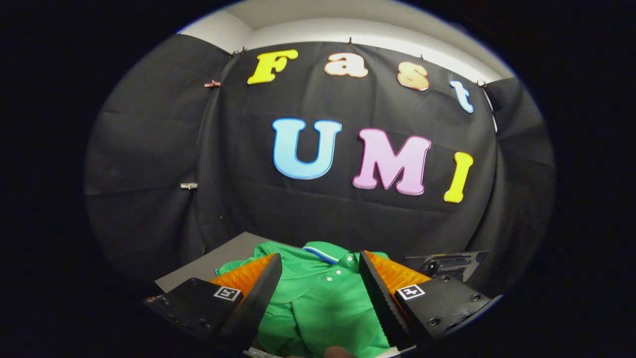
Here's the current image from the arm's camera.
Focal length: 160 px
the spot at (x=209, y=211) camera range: 29.8 inches
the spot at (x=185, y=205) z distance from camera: 25.9 inches
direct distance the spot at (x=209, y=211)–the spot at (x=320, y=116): 32.6 inches
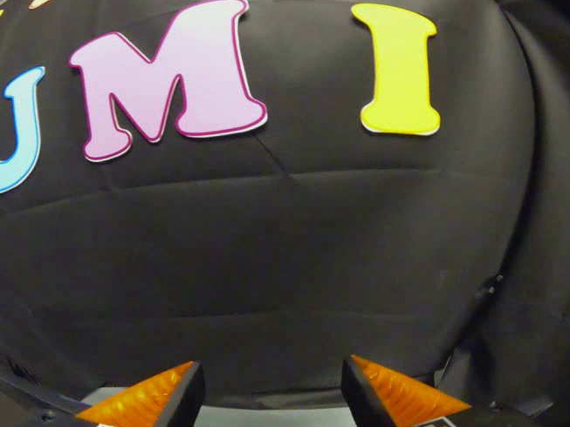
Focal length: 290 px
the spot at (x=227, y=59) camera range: 15.4 inches
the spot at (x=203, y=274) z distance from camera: 21.3 inches
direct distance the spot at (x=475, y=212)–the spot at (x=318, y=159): 14.6 inches
